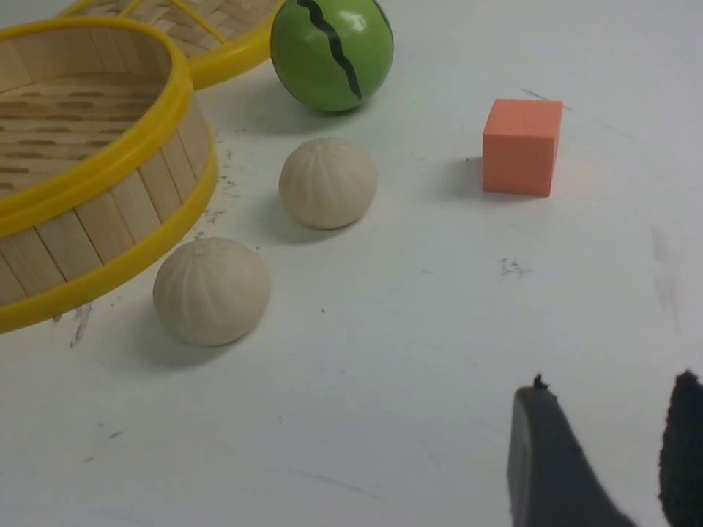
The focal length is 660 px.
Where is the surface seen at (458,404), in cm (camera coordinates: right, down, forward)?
(4.1, 5.4, 25.2)

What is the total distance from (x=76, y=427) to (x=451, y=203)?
0.672ft

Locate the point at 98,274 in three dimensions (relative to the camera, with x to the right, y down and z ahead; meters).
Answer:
(-0.125, 0.006, 0.329)

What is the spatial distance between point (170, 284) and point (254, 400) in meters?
0.06

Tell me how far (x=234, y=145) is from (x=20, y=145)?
0.13m

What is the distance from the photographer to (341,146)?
0.33 metres

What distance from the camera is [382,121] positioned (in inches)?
16.27

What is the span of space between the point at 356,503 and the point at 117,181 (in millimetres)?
186

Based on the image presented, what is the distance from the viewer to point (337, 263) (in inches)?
12.73

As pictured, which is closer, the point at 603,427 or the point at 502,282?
the point at 603,427

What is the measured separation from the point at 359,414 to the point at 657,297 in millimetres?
131

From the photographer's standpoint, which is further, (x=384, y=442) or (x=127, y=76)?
(x=127, y=76)

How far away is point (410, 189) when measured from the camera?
358mm

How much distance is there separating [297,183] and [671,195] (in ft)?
0.58

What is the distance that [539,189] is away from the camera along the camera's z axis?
1.088 ft

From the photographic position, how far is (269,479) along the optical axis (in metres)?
0.24

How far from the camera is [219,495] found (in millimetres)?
241

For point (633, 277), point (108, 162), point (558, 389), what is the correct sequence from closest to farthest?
point (558, 389) < point (633, 277) < point (108, 162)

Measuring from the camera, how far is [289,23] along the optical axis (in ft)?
1.27

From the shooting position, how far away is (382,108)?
42.6cm

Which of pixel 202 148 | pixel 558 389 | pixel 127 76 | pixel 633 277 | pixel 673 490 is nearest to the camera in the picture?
pixel 673 490

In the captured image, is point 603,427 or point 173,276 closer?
point 603,427

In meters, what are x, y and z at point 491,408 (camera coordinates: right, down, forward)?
(0.052, 0.054, 0.248)
